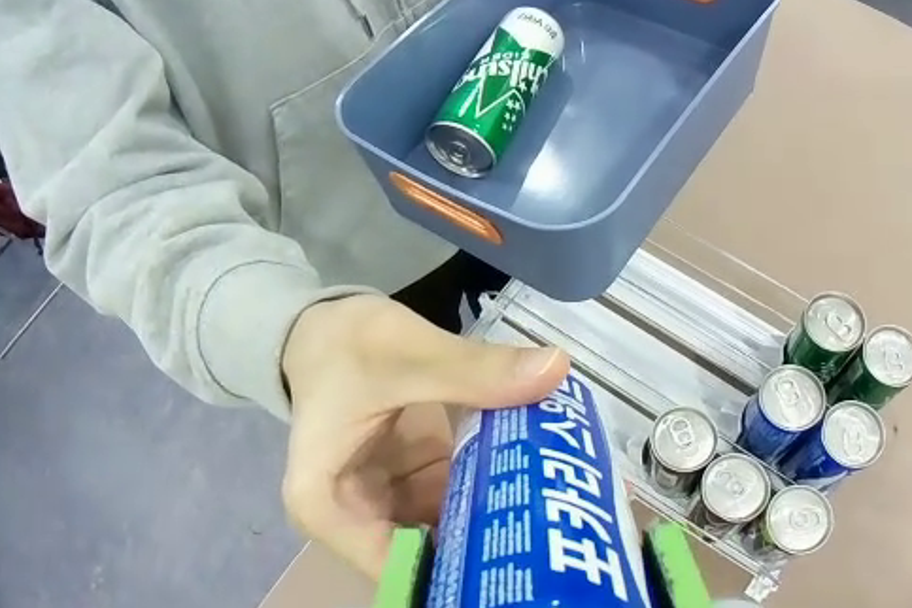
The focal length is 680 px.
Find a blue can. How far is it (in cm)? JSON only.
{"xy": [786, 408], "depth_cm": 48.2}
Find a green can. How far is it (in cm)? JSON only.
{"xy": [827, 335], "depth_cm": 49.9}
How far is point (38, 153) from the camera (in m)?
0.336
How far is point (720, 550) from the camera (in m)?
0.577
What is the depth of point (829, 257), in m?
0.675
